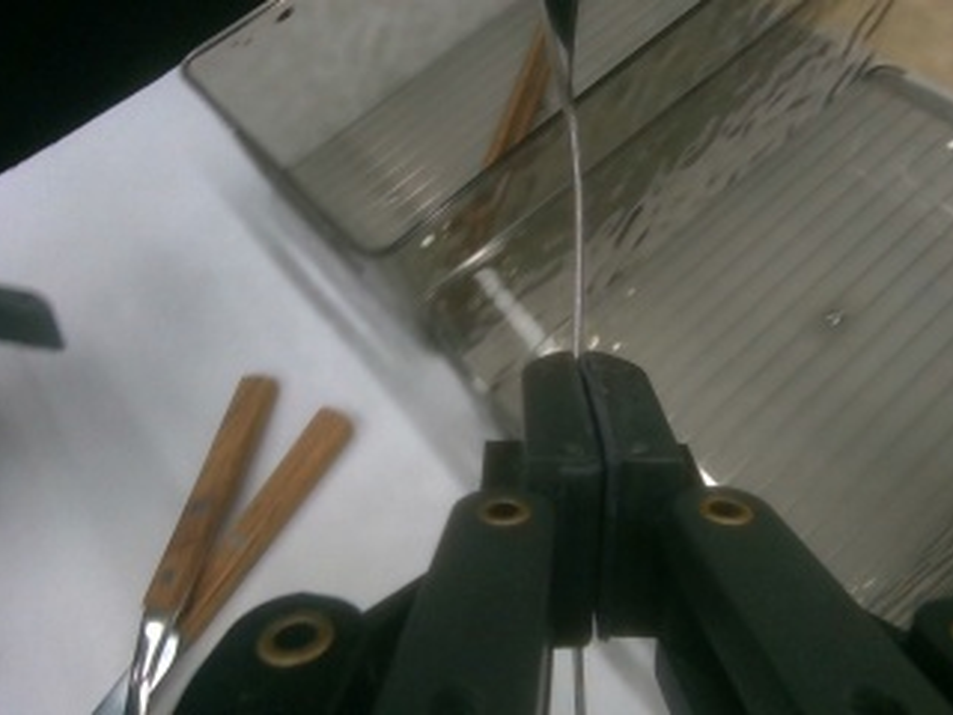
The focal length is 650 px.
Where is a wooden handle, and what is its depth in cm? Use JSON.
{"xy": [233, 448], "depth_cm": 25.9}
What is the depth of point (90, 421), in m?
0.291
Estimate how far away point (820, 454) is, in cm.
23.4
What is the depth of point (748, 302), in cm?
26.5
